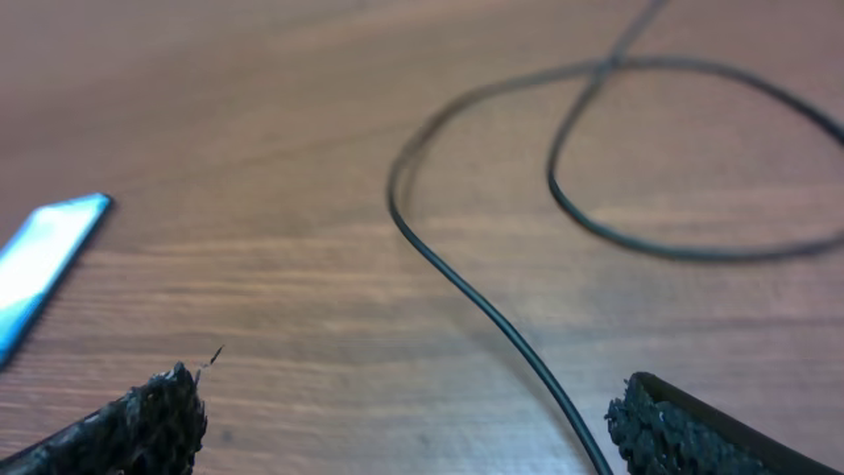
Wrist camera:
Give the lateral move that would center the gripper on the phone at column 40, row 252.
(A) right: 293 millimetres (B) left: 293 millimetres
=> B
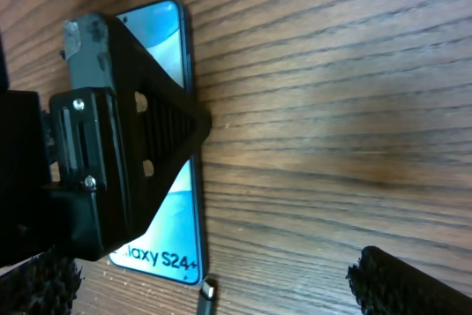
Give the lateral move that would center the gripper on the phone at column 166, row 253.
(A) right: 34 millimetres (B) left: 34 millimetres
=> B
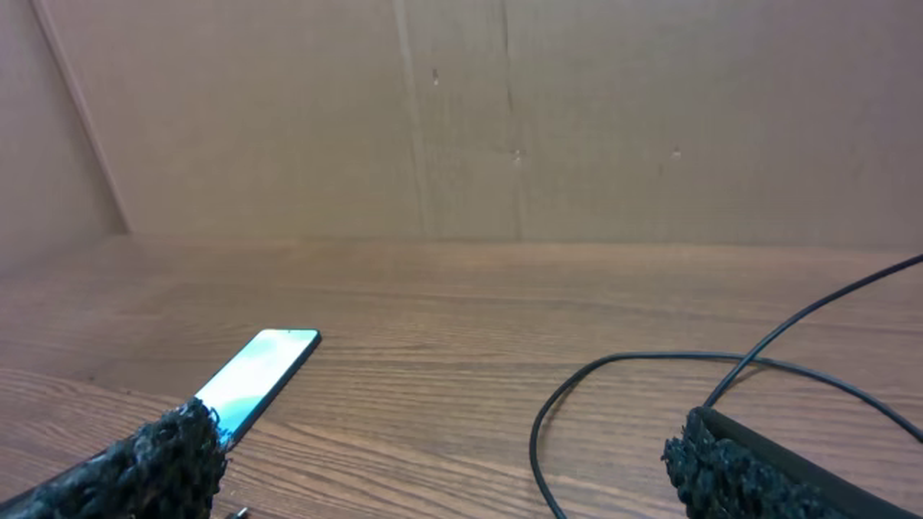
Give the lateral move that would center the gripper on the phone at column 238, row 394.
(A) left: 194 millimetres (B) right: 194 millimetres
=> A
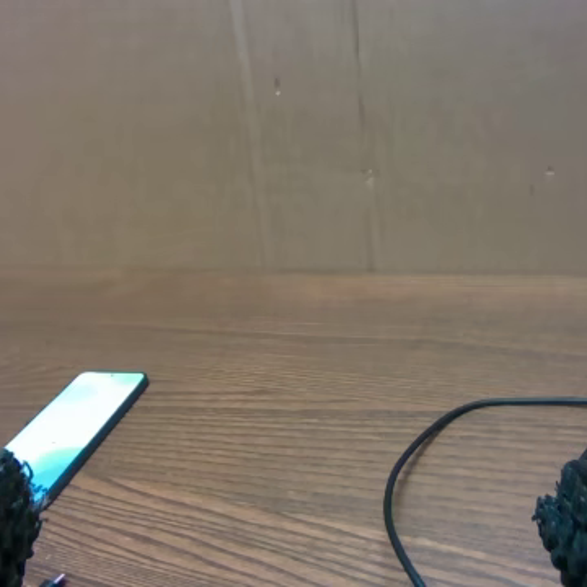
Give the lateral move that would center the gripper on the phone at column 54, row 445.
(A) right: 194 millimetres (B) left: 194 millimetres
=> B
